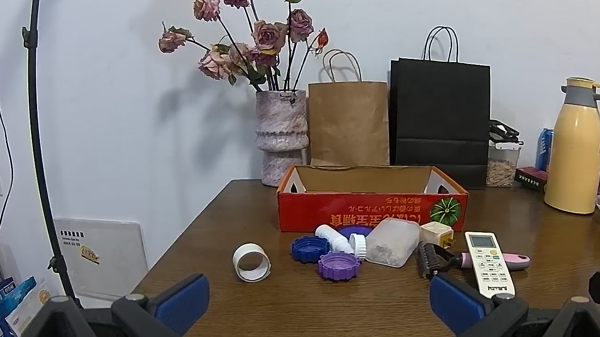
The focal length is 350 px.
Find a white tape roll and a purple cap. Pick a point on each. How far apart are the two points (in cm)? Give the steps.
White tape roll: pixel (258, 273), depth: about 43.9 cm
Purple cap: pixel (336, 265), depth: about 43.5 cm
Difference across the image: about 10.2 cm
Depth difference = 43.9 - 43.5 = 0.4 cm
Distance = sqrt(difference across the image^2 + depth difference^2) = sqrt(10.2^2 + 0.4^2) = 10.2 cm
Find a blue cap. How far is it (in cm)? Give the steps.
Position in the image: (305, 248)
Opposite edges: (290, 250), (329, 248)
Size in pixels = sqrt((329 - 290)^2 + (250 - 248)^2) = 39 px
True size: about 5.4 cm
Depth = focal length * true size / size in pixels = 350 * 5.4 / 39 = 48.5 cm
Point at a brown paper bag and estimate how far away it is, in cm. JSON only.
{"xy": [349, 114], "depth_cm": 86.8}
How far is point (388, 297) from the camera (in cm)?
39.7
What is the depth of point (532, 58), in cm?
86.4
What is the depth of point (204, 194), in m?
1.004
